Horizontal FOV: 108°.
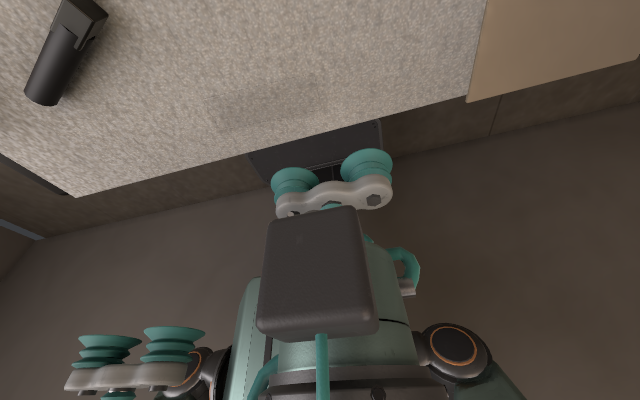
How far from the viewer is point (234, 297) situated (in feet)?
3.43

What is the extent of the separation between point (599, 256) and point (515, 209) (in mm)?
264

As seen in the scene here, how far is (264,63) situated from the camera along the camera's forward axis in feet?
0.85

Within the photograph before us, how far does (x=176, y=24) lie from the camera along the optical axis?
229 mm

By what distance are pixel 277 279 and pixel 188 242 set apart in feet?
4.88

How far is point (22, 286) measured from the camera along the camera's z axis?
1.50 metres

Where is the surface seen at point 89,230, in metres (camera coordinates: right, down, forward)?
(-1.667, 0.221, 1.693)

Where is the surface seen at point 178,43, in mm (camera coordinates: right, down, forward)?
(-146, -161, 241)

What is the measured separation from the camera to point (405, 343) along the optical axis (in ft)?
0.25

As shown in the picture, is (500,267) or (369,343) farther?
(500,267)

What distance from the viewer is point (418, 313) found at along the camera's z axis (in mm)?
813

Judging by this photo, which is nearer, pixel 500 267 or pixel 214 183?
pixel 500 267

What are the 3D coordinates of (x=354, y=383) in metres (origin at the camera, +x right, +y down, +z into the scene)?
(0.009, 0.048, 0.062)

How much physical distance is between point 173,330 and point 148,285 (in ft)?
4.64

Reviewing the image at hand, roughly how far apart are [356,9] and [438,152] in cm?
118.2

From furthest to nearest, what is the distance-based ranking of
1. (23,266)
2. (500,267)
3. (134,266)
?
(23,266) > (134,266) > (500,267)

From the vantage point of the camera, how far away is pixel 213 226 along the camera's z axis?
1365 millimetres

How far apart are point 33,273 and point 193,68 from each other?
7.490ft

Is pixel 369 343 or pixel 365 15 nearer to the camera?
pixel 369 343

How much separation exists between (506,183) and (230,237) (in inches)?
53.43

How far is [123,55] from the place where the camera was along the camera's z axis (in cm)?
24.7

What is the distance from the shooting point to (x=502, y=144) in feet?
3.81

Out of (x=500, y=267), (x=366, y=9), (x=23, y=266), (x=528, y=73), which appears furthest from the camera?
(x=23, y=266)
